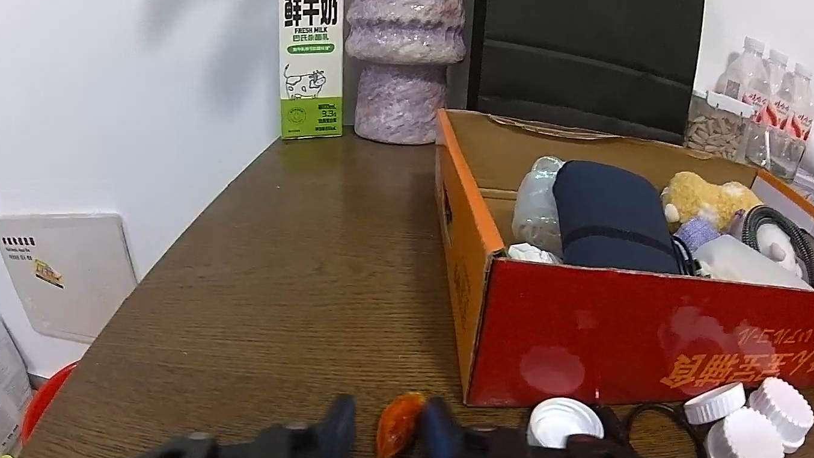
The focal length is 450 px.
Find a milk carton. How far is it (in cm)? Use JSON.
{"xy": [309, 45], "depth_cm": 43.4}
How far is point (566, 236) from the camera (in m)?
0.221
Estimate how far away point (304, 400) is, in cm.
18.1
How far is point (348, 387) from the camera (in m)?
0.188
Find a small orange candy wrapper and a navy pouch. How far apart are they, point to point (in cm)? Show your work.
Small orange candy wrapper: at (397, 419), depth ≈ 16.4 cm
Navy pouch: at (612, 220), depth ≈ 21.4 cm
Difference in the image plane ≈ 14.3 cm
Depth difference = 21.4 − 16.4 = 5.0 cm
Distance = √(difference in the image plane² + depth difference²) = √(14.3² + 5.0²) = 15.1 cm
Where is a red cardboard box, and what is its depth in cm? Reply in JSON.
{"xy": [637, 339], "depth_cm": 15.1}
